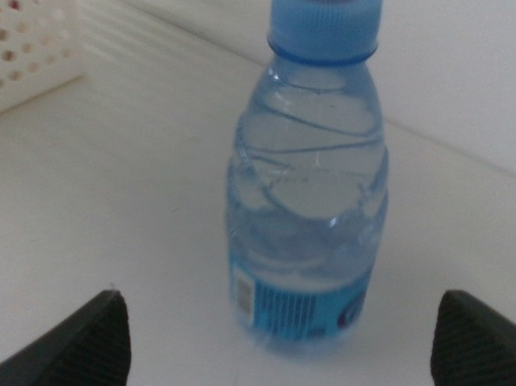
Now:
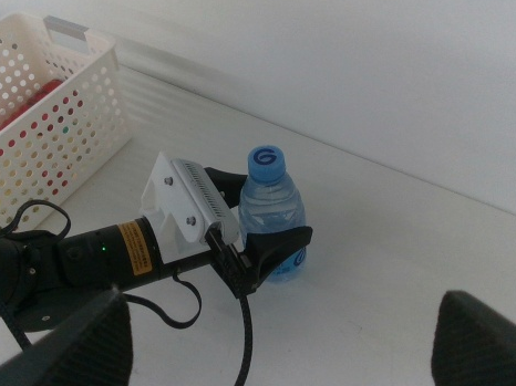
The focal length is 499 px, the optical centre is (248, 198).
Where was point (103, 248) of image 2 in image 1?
moved
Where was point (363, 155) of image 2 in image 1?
[471, 147]
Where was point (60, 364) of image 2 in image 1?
on the gripper
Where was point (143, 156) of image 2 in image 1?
[92, 101]
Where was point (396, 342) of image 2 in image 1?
out of view
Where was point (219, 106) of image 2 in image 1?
[233, 55]
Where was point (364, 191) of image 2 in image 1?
[477, 207]
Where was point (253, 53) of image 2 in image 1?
out of view
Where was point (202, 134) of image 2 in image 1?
[197, 85]
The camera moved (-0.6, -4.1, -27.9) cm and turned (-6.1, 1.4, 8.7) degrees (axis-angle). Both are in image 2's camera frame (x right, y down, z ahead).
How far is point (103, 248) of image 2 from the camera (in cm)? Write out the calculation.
Match in image 1: it moved, so can't triangulate
Estimated depth ≈ 38.1 cm
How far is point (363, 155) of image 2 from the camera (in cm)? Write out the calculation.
Match in image 1: (471, 147)
Lens distortion: small
Corrected for the turn = (471, 147) rotated by (6.1, -1.4, -8.7) degrees = (447, 61)
Disparity in y = 61 - 155 = -94 px
Pixels from centre = 61 - 198 = -137 px
Depth = (focal length · move down - pixels from centre · move ahead) / disparity = (499 · (-4.1) - (-137) · (-27.9)) / (-94) = (-2045.9 - 3822.3) / (-94) = -5868.2 / (-94) = 62.4 cm
